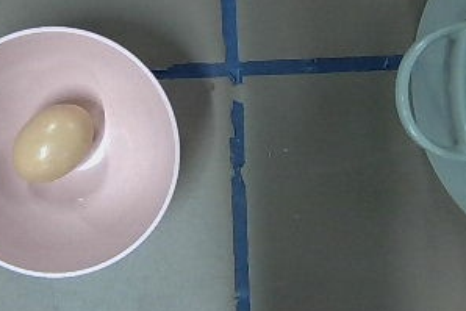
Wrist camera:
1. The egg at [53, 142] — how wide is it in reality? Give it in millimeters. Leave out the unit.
57
